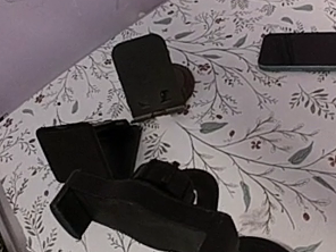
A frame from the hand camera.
<question>which is deeper pixel column 280, row 67 or pixel column 92, row 6</question>
<answer>Pixel column 92, row 6</answer>
<question>For pixel column 9, row 100 and pixel column 264, row 106, whose distance to the camera is larger?</question>
<answer>Pixel column 9, row 100</answer>
<question>Is it the case that pixel column 151, row 123 is closer to the camera than pixel column 281, row 147? True or false?</question>
<answer>False</answer>
<question>Looking at this photo, what's the depth of pixel column 204, row 10?</question>
<answer>Approximately 605 millimetres</answer>
